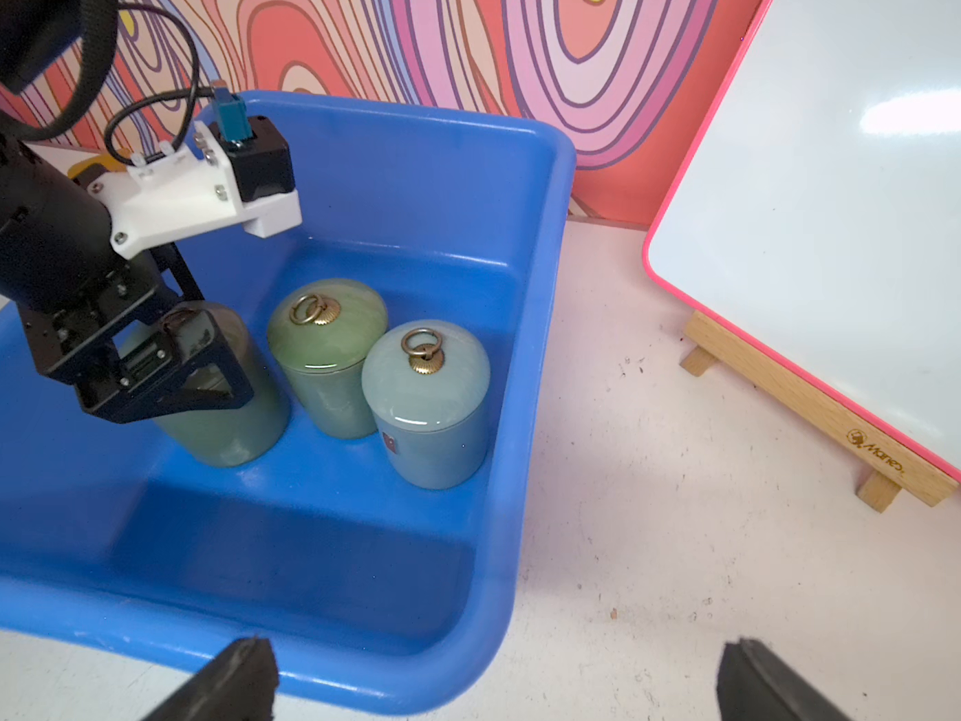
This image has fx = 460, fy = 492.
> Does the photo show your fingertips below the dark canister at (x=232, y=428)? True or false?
True.
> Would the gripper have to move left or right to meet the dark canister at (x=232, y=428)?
Left, as far as I can tell.
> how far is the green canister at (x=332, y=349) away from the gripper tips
approx 24.4 centimetres
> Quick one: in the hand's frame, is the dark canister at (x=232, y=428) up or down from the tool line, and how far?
Go 6.9 centimetres down.
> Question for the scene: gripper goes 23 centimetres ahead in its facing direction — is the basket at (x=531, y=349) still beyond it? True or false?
false
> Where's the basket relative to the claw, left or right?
Right, judging by the image.
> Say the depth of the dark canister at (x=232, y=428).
It's about 31.9 centimetres away.
